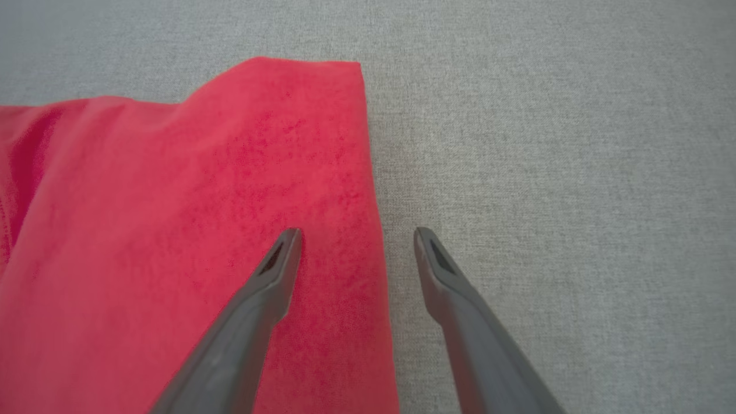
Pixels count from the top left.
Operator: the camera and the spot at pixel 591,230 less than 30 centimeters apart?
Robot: Yes
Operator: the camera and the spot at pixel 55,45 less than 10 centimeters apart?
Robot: No
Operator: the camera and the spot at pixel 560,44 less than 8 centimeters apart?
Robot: No
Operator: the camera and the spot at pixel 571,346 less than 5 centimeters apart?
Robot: No
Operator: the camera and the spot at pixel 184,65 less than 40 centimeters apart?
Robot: Yes
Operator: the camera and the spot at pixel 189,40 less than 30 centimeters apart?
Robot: Yes
